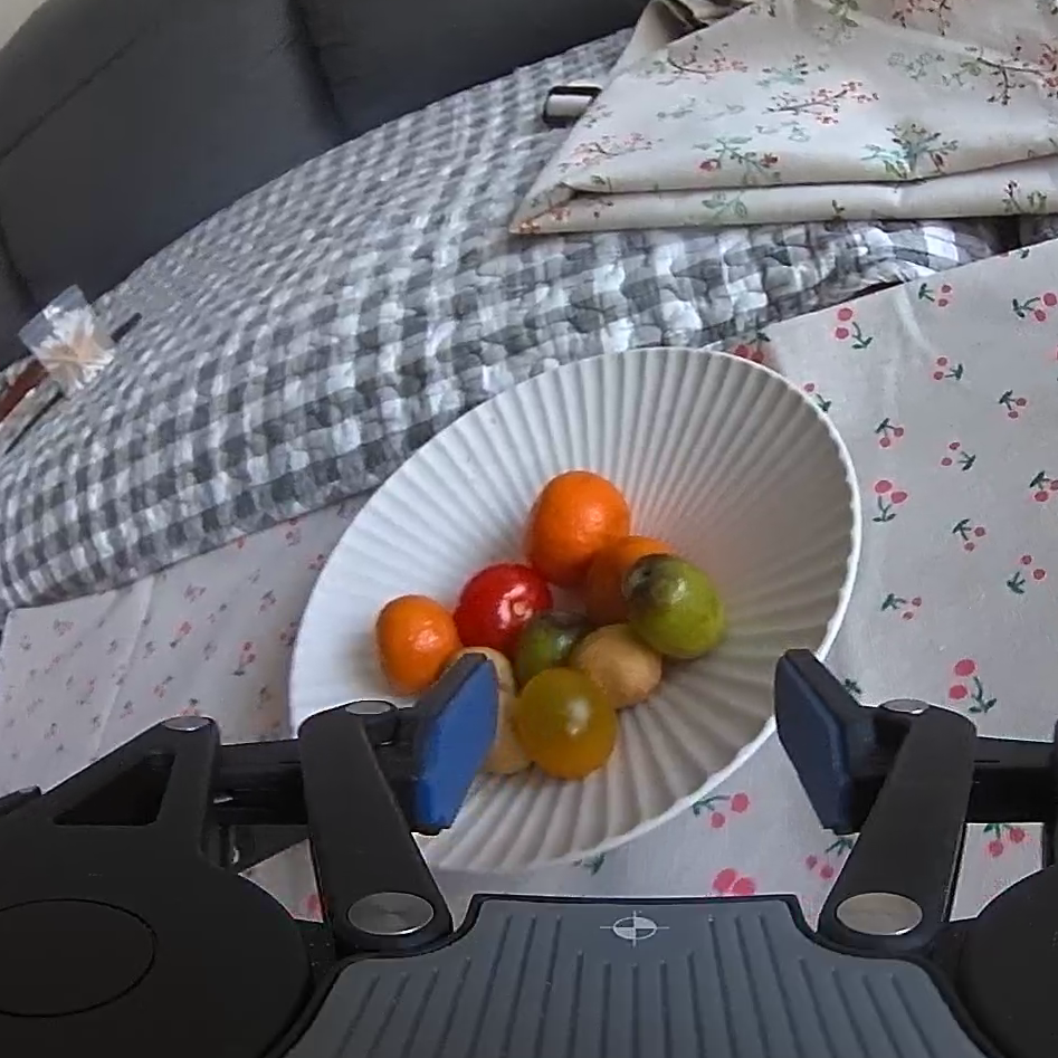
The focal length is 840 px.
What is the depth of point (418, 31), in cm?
74.3
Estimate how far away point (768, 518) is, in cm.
27.3
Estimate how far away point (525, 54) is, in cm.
74.0
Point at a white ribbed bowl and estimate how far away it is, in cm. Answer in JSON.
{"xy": [725, 460], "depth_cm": 29.9}
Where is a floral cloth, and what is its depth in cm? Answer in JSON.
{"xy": [924, 77], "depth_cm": 38.8}
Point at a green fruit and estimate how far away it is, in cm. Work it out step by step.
Position in the image: (676, 607)
Edges: (633, 566), (714, 647)
Size in the image = sqrt((714 - 633)**2 + (647 - 566)**2) = 115 px
Actual size ~ 3.5 cm
Distance = focal length * actual size / size in the image = 840 * 3.5 / 115 = 25.6 cm
